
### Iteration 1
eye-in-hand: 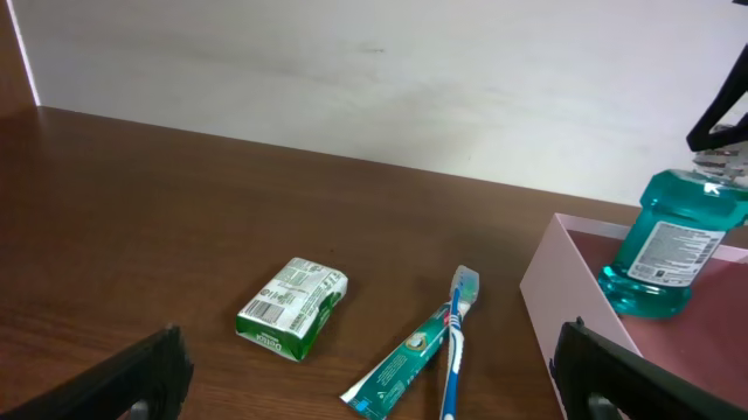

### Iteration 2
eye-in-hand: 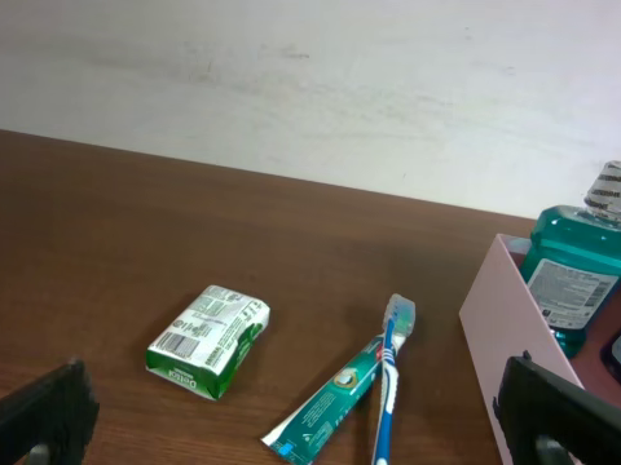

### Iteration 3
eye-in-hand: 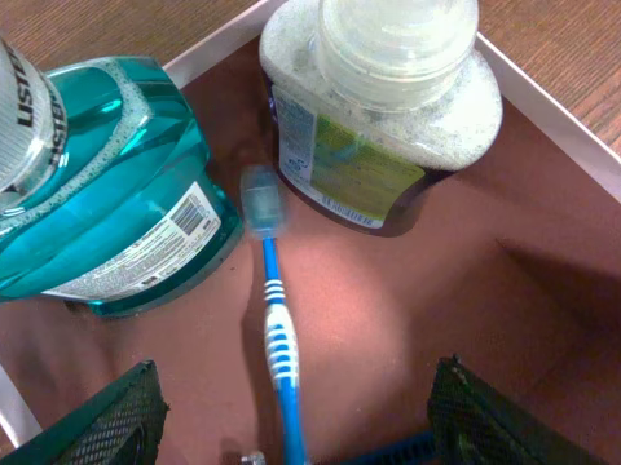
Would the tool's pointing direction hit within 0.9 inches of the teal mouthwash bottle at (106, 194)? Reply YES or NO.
NO
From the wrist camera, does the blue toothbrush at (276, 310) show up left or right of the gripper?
left
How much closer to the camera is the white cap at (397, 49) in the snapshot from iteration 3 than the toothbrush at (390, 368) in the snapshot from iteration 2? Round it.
8 inches
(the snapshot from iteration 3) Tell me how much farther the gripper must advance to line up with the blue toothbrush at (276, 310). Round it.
around 4 inches
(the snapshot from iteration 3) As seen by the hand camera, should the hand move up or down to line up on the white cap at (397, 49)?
up
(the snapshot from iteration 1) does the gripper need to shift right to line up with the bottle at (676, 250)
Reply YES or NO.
YES
